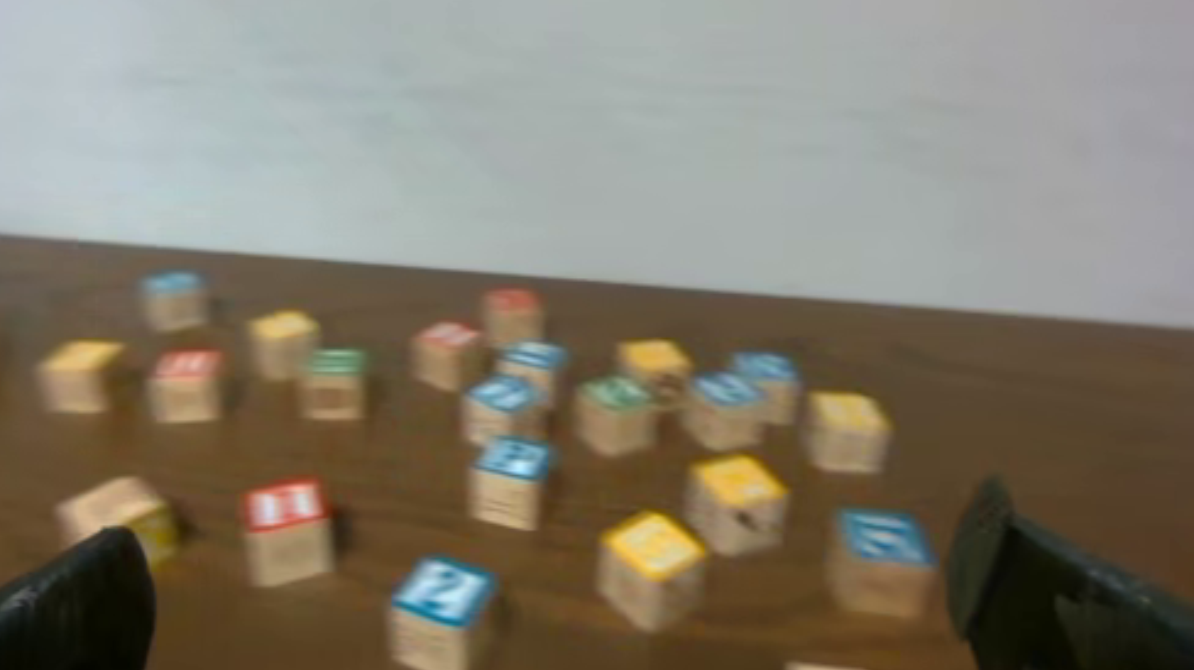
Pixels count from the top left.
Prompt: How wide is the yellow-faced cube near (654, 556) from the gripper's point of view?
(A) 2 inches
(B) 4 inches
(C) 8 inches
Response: (A)

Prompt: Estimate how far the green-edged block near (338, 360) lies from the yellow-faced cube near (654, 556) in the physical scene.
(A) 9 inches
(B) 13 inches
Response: (A)

